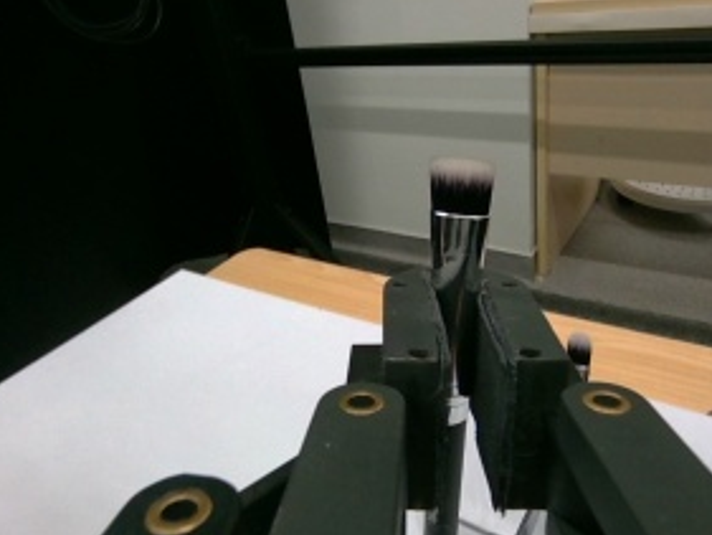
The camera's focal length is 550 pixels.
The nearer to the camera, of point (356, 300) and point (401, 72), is point (356, 300).
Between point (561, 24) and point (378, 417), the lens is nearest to point (378, 417).
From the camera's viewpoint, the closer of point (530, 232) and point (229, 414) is point (229, 414).
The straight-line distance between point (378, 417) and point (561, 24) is one hundred thirty-six centimetres.
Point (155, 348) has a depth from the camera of fifty-one centimetres.
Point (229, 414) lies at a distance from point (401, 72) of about one hundred thirty centimetres.
